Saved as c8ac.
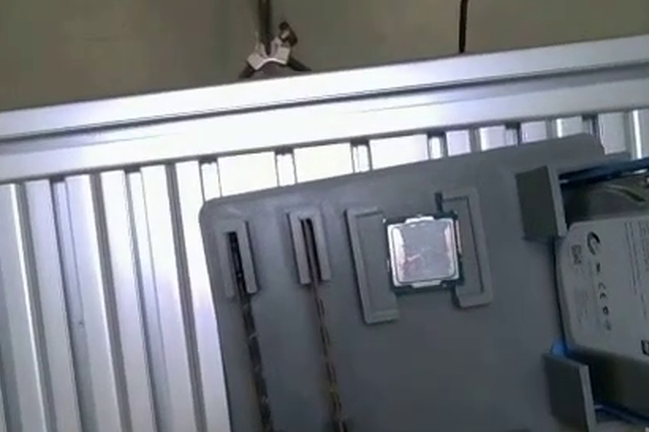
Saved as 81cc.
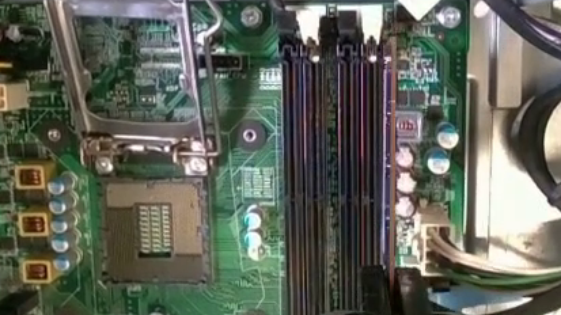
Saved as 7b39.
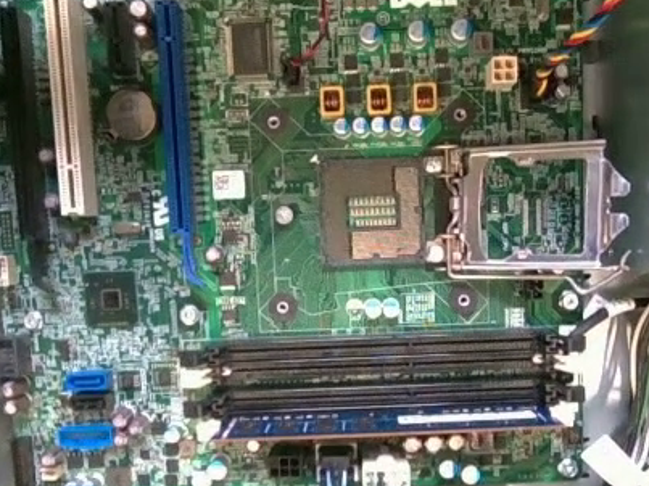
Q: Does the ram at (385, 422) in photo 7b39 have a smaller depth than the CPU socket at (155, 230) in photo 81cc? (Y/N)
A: N
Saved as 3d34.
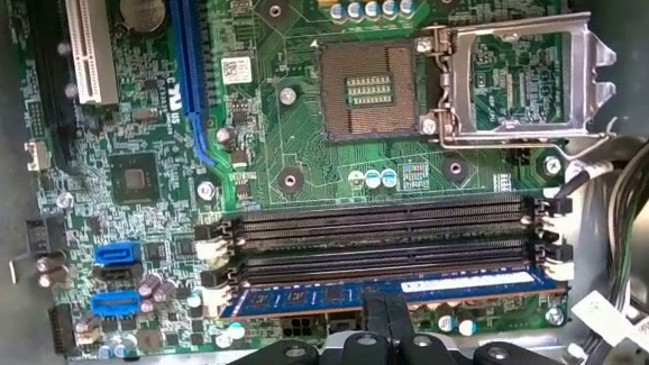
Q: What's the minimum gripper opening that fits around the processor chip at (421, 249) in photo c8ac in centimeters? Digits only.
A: 3.4
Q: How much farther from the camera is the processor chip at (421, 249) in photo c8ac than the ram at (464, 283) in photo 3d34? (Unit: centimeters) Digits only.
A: 12.0
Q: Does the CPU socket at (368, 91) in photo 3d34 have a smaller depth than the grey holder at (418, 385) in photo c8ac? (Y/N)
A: Y
